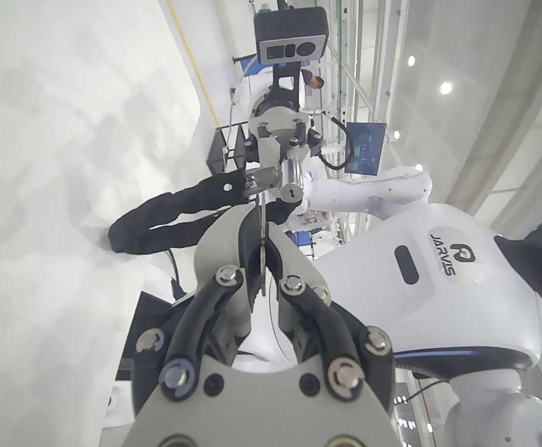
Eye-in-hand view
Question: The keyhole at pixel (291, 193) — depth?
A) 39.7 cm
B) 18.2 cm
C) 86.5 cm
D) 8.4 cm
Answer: B) 18.2 cm

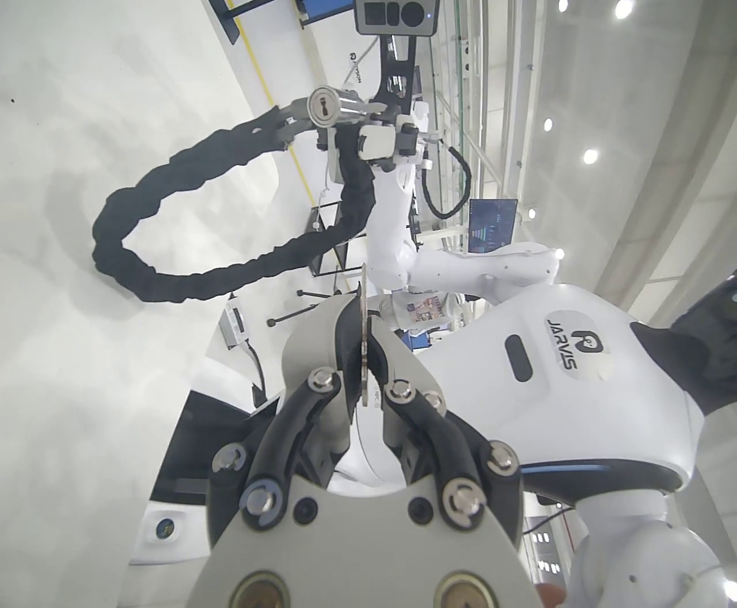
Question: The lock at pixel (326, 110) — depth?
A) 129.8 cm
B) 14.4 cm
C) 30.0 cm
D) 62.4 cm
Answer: B) 14.4 cm

